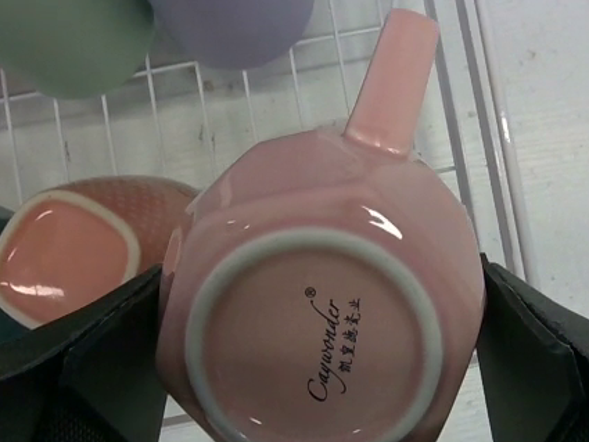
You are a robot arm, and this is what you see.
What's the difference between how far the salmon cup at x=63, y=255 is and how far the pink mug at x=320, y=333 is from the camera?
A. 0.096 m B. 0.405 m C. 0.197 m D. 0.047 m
A
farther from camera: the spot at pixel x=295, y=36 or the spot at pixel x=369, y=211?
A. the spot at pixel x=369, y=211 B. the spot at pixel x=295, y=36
B
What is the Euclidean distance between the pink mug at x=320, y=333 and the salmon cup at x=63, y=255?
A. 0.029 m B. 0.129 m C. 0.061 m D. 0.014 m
B
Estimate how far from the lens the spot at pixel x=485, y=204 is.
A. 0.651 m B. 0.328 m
B
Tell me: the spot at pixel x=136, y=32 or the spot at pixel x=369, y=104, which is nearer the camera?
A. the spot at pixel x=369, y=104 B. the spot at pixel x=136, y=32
A
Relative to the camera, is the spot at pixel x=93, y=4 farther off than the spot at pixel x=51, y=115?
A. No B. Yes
A
